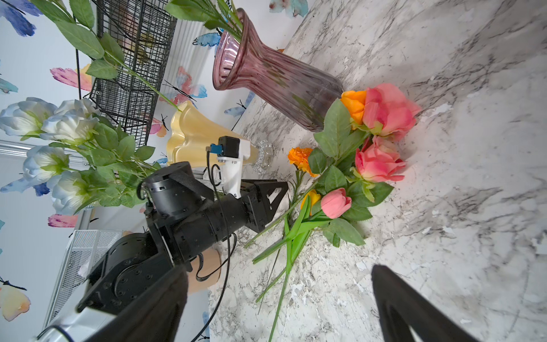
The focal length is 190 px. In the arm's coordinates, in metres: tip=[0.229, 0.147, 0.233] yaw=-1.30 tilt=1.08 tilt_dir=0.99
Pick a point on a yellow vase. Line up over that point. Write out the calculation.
Yellow vase: at (194, 132)
Going straight down, the gripper lands at: (424, 248)
Error right in the image ≈ -0.276 m
Error up in the image ≈ 0.183 m
Image right, in the arm's axes = (cos(yaw), sin(yaw)) = (cos(-1.30), sin(-1.30)) = (0.267, -0.964)
Image up, in the arm's axes = (-sin(yaw), cos(yaw)) = (0.964, 0.267)
Move = error right · image right + error up · image up = -0.276 · (0.267, -0.964) + 0.183 · (0.964, 0.267) = (0.103, 0.315) m
New position = tip + move = (0.229, 0.147) + (0.103, 0.315) = (0.332, 0.462) m
Distance to move = √(0.103² + 0.315²) = 0.331 m
Lined up to begin with (within 0.02 m)? 0.331 ≥ 0.02, so no
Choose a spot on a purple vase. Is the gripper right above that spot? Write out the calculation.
Purple vase: at (293, 86)
Going straight down, the gripper lands at: (424, 248)
Error right in the image ≈ -0.101 m
Error up in the image ≈ 0.219 m
Image right, in the arm's axes = (cos(yaw), sin(yaw)) = (cos(-1.30), sin(-1.30)) = (0.267, -0.964)
Image up, in the arm's axes = (-sin(yaw), cos(yaw)) = (0.964, 0.267)
Move = error right · image right + error up · image up = -0.101 · (0.267, -0.964) + 0.219 · (0.964, 0.267) = (0.184, 0.156) m
New position = tip + move = (0.229, 0.147) + (0.184, 0.156) = (0.413, 0.303) m
Distance to move = √(0.184² + 0.156²) = 0.241 m
Lined up (within 0.02 m)? 0.241 ≥ 0.02, so no
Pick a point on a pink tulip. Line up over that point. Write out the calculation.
Pink tulip: at (335, 202)
Going straight down, the gripper lands at: (424, 248)
Error right in the image ≈ -0.084 m
Error up in the image ≈ 0.055 m
Image right, in the arm's axes = (cos(yaw), sin(yaw)) = (cos(-1.30), sin(-1.30)) = (0.267, -0.964)
Image up, in the arm's axes = (-sin(yaw), cos(yaw)) = (0.964, 0.267)
Move = error right · image right + error up · image up = -0.084 · (0.267, -0.964) + 0.055 · (0.964, 0.267) = (0.031, 0.096) m
New position = tip + move = (0.229, 0.147) + (0.031, 0.096) = (0.260, 0.243) m
Distance to move = √(0.031² + 0.096²) = 0.101 m
Lined up to begin with (within 0.02 m)? 0.101 ≥ 0.02, so no
